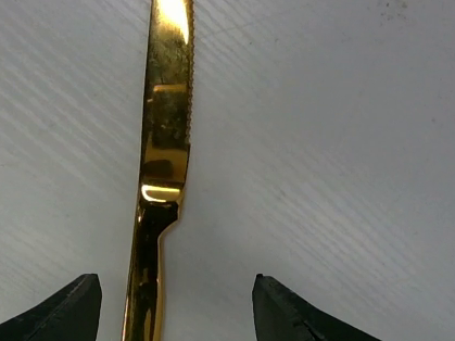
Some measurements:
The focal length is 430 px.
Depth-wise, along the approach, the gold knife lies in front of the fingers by 1.3 in.
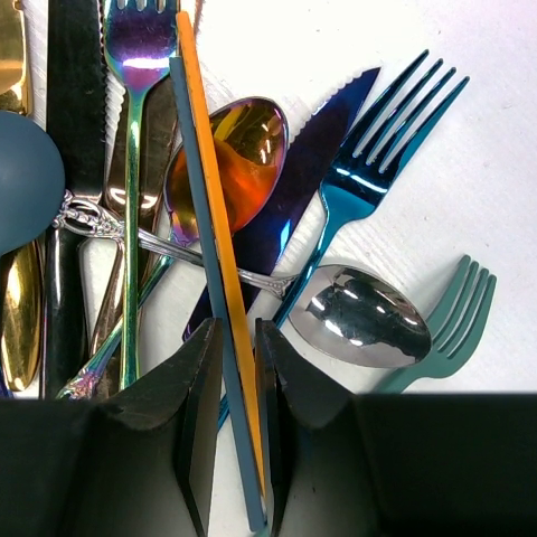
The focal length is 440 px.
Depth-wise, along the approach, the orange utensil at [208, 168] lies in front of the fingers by 1.2 in.
